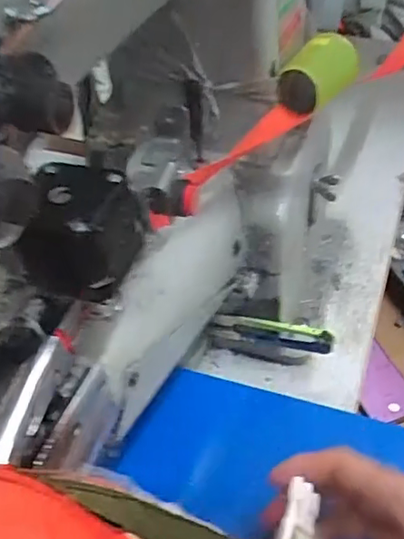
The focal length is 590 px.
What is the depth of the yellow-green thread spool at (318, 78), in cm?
41.5
